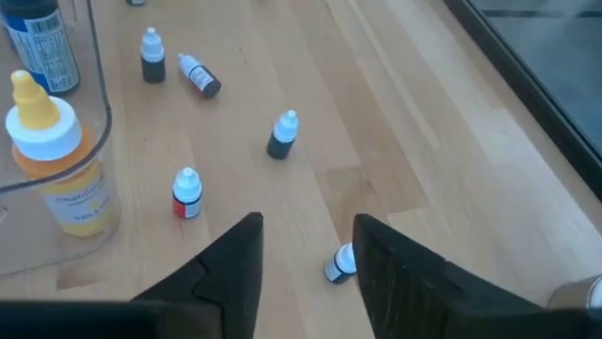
Query: Using the tiny bottle at (340, 263) as the anchor, say whether the white cap at (186, 193) is right or left of it in the image.
Result: Left
Query: With the tiny bottle at (340, 263) as the fixed target, is the white cap at (186, 193) moved down or up in the image?
Result: Down
